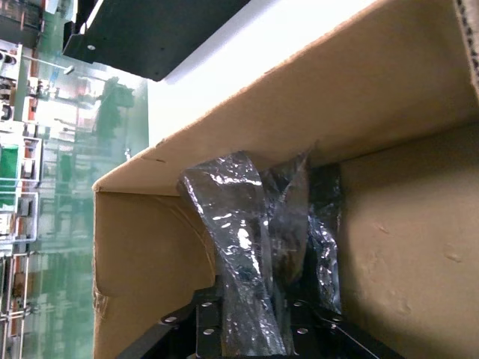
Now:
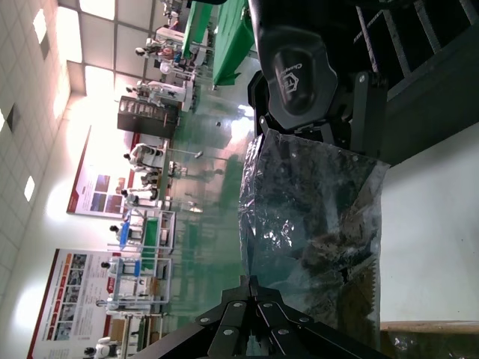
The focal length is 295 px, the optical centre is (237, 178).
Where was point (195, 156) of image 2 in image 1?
[65, 72]
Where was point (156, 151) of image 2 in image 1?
[5, 56]
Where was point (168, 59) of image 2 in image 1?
out of view
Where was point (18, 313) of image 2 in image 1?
out of view
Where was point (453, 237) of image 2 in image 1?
hidden
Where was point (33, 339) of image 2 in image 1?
out of view
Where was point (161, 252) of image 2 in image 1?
[25, 185]
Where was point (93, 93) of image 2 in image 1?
out of view
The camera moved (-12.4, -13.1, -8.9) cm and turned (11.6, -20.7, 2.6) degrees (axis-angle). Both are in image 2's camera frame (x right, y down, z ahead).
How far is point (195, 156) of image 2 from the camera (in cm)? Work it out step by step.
Match in image 1: (65, 72)
Lens distortion: small
With the camera's turn undone = (65, 72) rotated by (-11.6, 20.7, -2.6) degrees = (189, 149)
Shift in y = 149 − 156 = -7 px, too small to triangulate
Depth by eye ≈ 570.9 cm
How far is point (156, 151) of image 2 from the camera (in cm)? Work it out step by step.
Match in image 1: (5, 56)
Lens distortion: small
With the camera's turn undone = (5, 56) rotated by (-11.6, 20.7, -2.6) degrees = (148, 142)
Shift in y = 142 − 151 = -9 px, too small to triangulate
Depth by eye ≈ 480.9 cm
